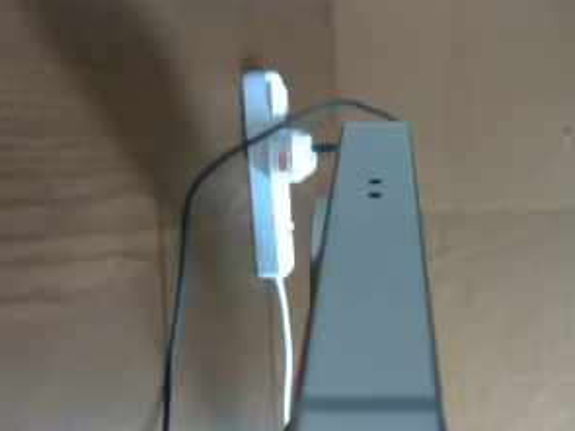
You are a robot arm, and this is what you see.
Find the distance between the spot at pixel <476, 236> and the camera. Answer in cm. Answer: roughly 99.5 cm
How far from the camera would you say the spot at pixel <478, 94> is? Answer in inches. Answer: roughly 38.5 in
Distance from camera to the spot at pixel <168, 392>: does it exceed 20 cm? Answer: yes
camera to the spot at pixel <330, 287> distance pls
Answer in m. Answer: roughly 0.098 m
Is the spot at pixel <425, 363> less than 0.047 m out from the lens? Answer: no
